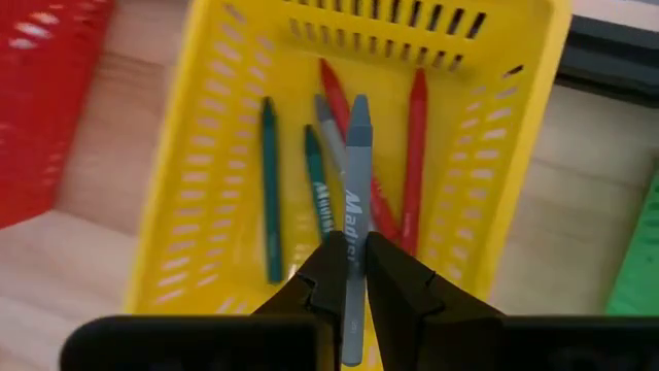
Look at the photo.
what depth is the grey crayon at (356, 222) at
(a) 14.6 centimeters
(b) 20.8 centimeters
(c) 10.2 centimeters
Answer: c
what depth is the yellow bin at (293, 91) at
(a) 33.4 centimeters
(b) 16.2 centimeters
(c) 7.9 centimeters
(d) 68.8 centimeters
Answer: b
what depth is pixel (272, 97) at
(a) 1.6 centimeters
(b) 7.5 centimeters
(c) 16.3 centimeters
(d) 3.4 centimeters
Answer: c
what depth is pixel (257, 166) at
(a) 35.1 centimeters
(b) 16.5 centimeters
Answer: b
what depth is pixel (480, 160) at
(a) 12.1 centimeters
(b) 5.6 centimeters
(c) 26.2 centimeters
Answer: a
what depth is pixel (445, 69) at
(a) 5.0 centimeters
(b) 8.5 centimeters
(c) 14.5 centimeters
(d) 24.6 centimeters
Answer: c
